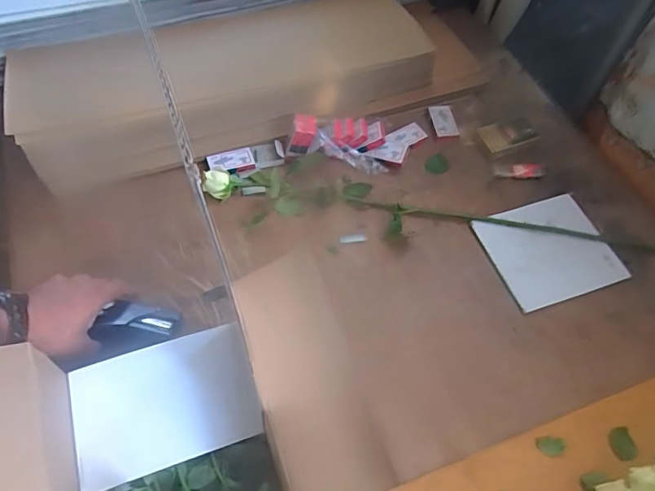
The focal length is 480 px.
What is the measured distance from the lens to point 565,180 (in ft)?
2.553

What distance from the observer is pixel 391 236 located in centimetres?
69.3

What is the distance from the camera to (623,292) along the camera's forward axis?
67.4cm

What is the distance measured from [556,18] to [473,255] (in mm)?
532

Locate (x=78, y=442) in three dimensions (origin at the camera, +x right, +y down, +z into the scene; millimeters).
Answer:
(-232, 184, 449)

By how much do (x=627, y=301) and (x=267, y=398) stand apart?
1.777 ft

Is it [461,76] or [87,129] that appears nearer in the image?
[87,129]

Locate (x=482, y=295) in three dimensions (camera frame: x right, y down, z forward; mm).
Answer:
(215, 69, 665)

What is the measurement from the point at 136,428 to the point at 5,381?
0.125 m

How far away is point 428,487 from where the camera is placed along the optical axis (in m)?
0.535

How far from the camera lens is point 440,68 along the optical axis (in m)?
0.866

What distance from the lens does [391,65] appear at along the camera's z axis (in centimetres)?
80.4

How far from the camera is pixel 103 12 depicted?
77.8 cm

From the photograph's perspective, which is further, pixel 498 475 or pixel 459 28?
pixel 459 28

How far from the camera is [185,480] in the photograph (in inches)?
18.37

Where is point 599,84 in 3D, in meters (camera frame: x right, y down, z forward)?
(0.450, -0.267, 0.799)

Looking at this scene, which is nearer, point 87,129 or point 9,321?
point 9,321

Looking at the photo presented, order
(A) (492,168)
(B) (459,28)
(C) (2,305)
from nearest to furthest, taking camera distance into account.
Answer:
(C) (2,305) < (A) (492,168) < (B) (459,28)

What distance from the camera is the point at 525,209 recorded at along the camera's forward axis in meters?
0.743

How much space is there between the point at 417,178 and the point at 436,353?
0.941 ft

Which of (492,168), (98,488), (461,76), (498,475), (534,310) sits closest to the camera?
(98,488)

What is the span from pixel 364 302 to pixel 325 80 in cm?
38.4

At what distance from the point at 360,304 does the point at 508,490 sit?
27.0cm
